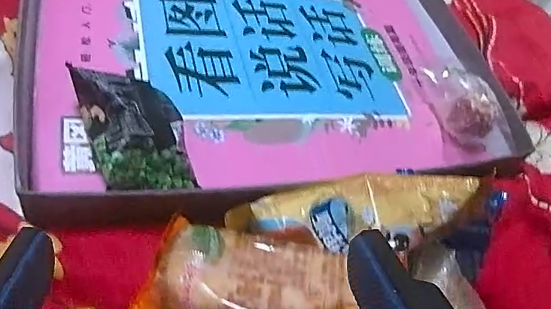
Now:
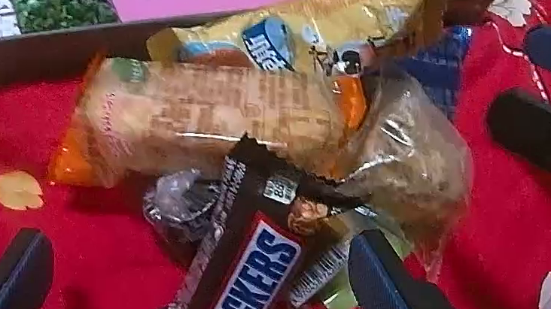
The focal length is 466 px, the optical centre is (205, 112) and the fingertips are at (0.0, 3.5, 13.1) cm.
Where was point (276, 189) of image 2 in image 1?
out of view
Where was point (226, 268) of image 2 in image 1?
out of view
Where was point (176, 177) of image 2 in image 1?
out of view
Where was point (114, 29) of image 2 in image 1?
[194, 196]
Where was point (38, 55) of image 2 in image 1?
[121, 212]
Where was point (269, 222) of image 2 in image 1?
out of view
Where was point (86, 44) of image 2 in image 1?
[166, 207]
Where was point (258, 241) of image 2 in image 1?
out of view
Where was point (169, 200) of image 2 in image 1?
out of view
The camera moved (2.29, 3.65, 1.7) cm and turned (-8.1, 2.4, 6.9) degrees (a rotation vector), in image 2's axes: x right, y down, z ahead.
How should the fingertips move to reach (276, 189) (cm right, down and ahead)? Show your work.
Match in image 1: out of view, so can't triangulate
Depth by eye ~ 11.9 cm
Right of the camera = (x - centre x) * depth / focal length = (276 - 205) * 11.9 / 466 = 1.8 cm
Down from the camera = (y - centre y) * depth / focal length = (189 - 112) * 11.9 / 466 = 2.0 cm
From the fingertips = (right, down, depth) - fingertips = (1.8, 2.0, 11.9) - (0.0, 3.5, 13.1) = (1.8, -1.5, -1.2) cm
Is that point where the fingertips would close? maybe
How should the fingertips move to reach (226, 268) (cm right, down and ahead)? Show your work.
Match in image 1: out of view, so can't triangulate
Depth by eye ~ 12.8 cm
Right of the camera ~ 0.6 cm
Down from the camera ~ 4.5 cm
From the fingertips = (right, down, depth) - fingertips = (0.6, 4.5, 12.8) - (0.0, 3.5, 13.1) = (0.6, 1.0, -0.3) cm
Is that point where the fingertips would close? yes
